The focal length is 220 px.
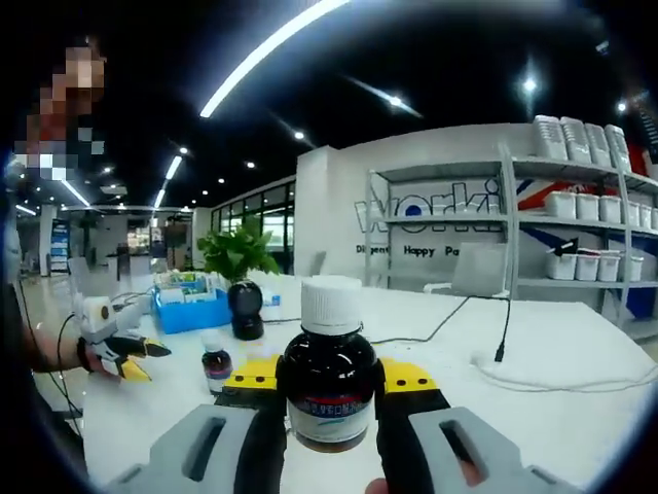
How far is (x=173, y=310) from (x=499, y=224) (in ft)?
8.84

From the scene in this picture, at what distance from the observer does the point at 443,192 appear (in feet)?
7.65

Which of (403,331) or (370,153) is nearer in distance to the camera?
(403,331)

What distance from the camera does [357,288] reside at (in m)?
0.09

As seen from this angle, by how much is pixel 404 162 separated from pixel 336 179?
3.695 ft

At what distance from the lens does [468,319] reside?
1.846ft

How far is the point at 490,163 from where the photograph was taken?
160.7 centimetres

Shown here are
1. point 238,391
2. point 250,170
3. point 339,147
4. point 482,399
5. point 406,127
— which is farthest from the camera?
point 250,170

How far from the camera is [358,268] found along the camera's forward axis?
3.13 meters

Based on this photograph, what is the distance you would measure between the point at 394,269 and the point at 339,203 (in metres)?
1.34

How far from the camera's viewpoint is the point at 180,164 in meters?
3.49

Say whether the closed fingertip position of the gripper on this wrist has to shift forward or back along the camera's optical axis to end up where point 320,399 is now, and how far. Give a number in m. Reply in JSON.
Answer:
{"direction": "back", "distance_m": 0.048}

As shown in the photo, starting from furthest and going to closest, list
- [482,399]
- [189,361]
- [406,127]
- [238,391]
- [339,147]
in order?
[339,147] > [406,127] > [189,361] > [482,399] > [238,391]

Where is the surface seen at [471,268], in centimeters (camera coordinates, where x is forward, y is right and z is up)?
(145.6, 103.2, -11.2)

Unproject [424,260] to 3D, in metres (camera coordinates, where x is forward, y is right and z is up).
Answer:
(2.509, 1.049, -0.088)

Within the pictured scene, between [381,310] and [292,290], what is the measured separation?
1.552ft

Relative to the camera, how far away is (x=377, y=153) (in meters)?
2.87

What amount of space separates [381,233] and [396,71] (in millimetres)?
2041

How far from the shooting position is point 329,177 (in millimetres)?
3194

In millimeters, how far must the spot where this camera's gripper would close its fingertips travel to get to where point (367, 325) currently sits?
480

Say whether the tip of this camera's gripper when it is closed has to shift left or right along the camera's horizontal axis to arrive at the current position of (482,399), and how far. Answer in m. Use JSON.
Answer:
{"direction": "right", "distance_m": 0.204}

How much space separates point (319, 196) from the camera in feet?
10.66

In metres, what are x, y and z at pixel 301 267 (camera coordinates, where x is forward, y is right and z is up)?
(3.528, -0.592, -0.220)

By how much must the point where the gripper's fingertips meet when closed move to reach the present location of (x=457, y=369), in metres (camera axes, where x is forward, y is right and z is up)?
(0.186, 0.206, -0.158)

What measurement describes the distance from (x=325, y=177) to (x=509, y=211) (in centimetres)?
254.9

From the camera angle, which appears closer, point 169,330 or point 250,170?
point 169,330
